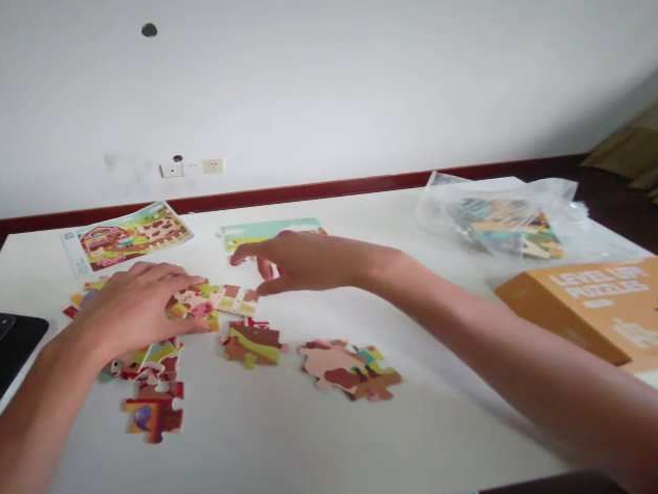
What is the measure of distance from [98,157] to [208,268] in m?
1.039

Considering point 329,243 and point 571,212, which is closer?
point 329,243

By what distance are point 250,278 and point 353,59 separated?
4.335 ft

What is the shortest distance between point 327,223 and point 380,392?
0.299m

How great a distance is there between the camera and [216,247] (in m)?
0.449

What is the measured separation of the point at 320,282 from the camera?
1.009 feet

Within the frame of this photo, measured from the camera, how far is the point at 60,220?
1082mm

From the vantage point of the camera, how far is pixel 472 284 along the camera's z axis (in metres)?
0.494

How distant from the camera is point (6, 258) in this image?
355mm

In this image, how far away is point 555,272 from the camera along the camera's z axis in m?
0.458

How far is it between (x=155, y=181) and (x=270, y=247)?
1132mm

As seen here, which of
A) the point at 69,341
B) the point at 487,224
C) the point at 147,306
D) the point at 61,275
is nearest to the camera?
the point at 69,341

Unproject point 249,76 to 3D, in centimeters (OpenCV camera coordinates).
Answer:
(-27.5, -83.2, 110.2)

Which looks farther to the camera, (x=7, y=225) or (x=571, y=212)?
(x=7, y=225)

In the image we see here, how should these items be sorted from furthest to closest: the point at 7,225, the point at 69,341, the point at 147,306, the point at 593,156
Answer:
the point at 593,156 → the point at 7,225 → the point at 147,306 → the point at 69,341

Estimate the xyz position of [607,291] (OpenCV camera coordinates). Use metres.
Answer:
(0.267, 0.056, 0.449)

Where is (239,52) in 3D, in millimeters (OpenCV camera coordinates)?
(-298, -914, 1039)

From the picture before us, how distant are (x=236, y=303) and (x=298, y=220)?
213 mm

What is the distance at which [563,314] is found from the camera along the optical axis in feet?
1.386

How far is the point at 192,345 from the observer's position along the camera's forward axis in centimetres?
34.0

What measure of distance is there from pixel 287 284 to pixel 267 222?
0.739 feet

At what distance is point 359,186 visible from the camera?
5.679ft

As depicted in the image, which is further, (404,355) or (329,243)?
(404,355)
